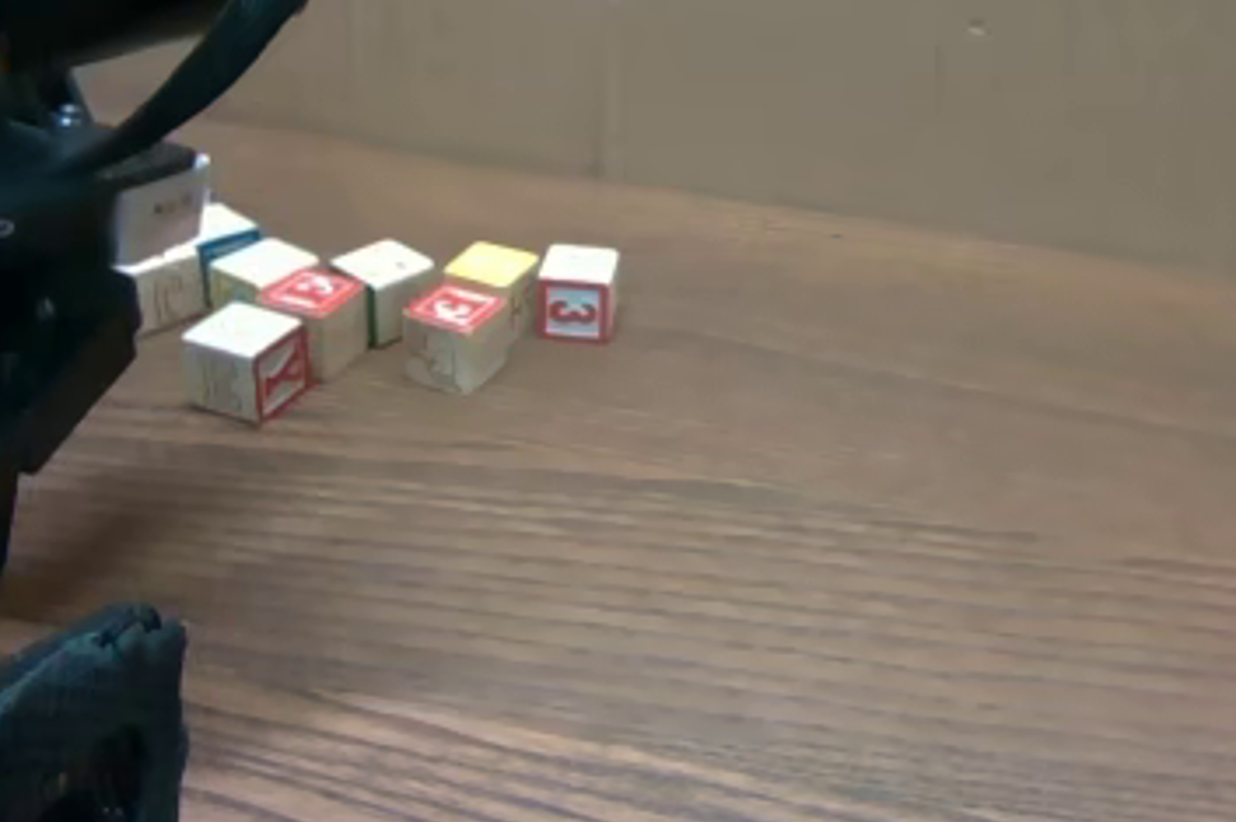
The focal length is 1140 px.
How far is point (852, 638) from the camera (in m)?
0.34
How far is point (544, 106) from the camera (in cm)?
63.1
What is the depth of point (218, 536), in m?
0.35
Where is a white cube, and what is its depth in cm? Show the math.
Pixel: (246, 376)
Edge pixels: (246, 306), (246, 417)
Span in the image = 417 - 306 = 111 px
True span ≈ 4.1 cm
Depth = focal length × true span / span in the image = 1140 × 4.1 / 111 = 42.1 cm
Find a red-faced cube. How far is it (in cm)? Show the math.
Pixel: (579, 267)
Edge pixels: (577, 246), (577, 341)
Span in the image = 341 - 246 = 95 px
True span ≈ 4.0 cm
Depth = focal length × true span / span in the image = 1140 × 4.0 / 95 = 48.0 cm
